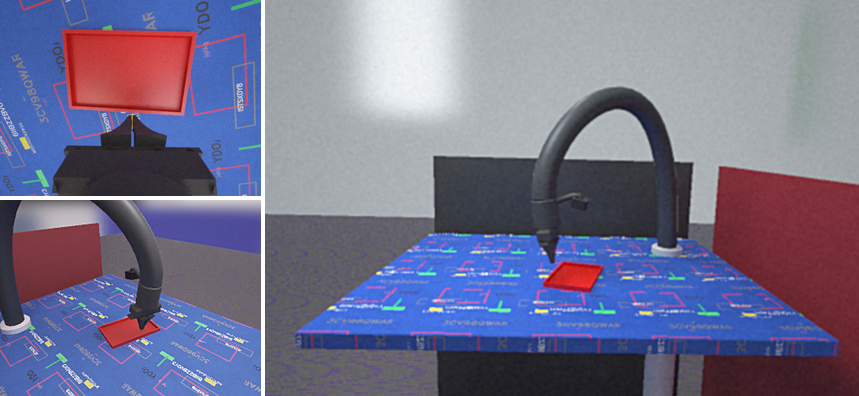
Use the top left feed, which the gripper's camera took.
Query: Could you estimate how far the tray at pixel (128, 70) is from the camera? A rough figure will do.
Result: Approximately 16 cm.
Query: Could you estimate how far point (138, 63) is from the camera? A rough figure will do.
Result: Approximately 16 cm.
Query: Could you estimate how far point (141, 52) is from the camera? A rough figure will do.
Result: Approximately 16 cm.
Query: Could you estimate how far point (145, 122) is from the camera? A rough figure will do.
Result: Approximately 19 cm.
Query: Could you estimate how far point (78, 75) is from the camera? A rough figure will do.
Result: Approximately 17 cm.
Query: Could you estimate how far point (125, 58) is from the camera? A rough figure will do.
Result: Approximately 16 cm.
